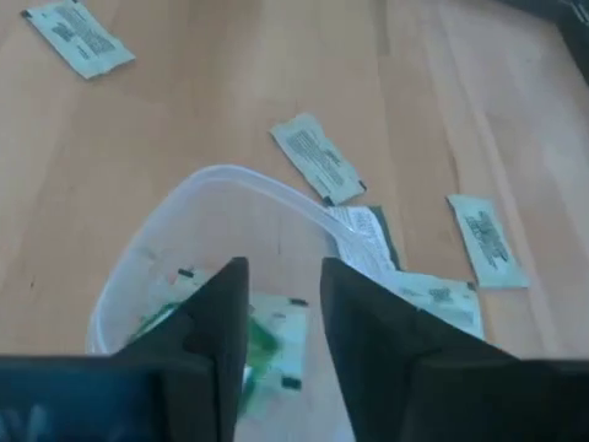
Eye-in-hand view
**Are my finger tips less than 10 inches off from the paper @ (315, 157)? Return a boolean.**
true

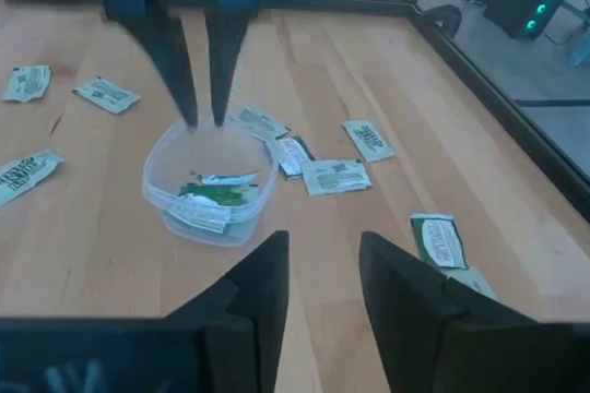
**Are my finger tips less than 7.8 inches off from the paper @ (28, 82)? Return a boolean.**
false

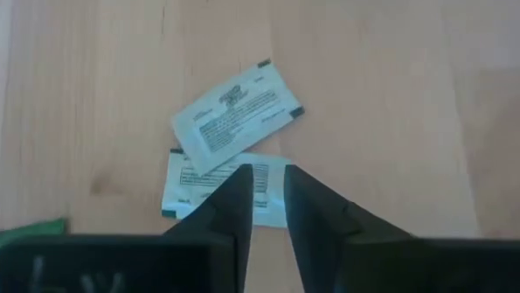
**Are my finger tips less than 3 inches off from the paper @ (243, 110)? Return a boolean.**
true

